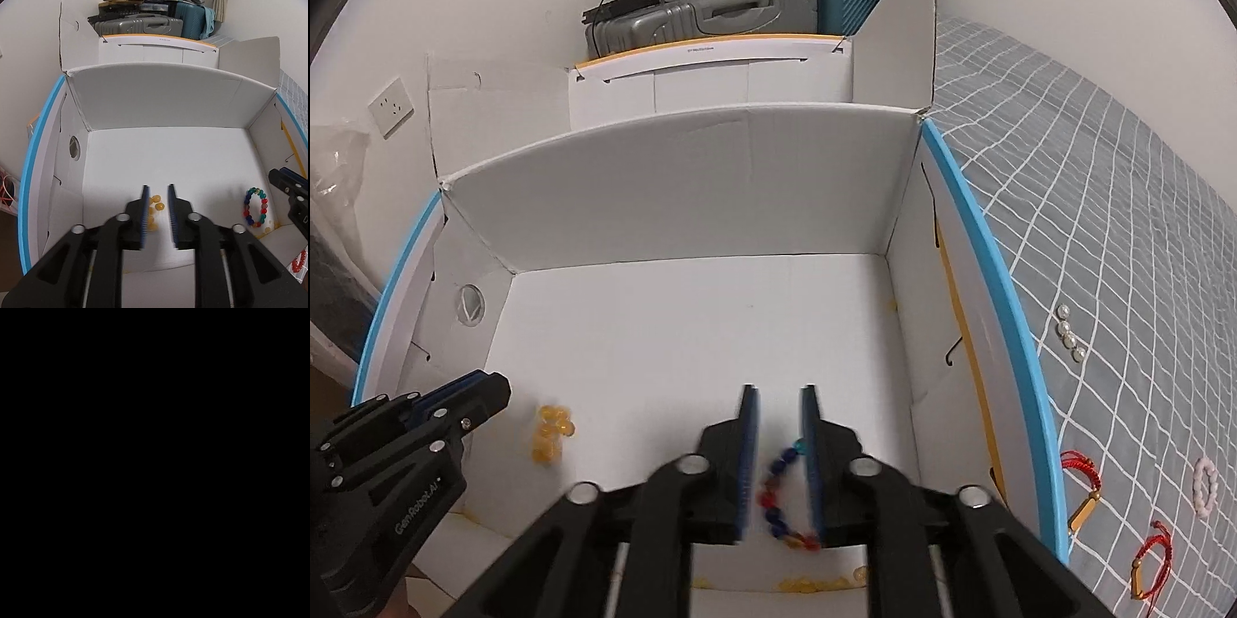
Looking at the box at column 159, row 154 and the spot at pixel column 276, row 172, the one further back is the box at column 159, row 154.
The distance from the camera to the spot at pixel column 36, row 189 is 3.3 inches.
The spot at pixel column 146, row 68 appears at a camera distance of 5.9 inches.
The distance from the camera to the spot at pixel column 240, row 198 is 7.8 inches.
